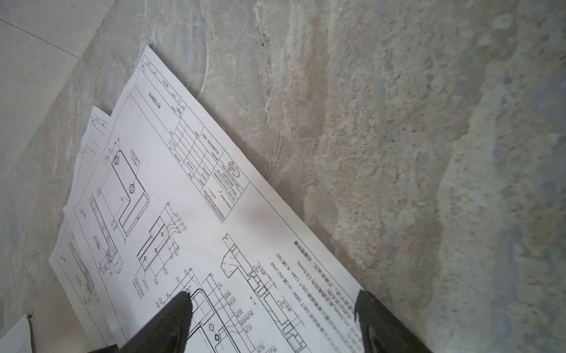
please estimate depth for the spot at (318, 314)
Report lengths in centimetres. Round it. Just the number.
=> 12
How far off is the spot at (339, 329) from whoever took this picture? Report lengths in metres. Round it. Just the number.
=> 0.11
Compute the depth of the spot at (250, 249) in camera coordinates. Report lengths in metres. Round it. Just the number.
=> 0.14
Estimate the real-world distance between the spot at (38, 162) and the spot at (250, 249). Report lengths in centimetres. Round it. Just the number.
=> 41
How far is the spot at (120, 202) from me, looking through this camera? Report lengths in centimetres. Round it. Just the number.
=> 21
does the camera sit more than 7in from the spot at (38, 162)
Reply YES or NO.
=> YES
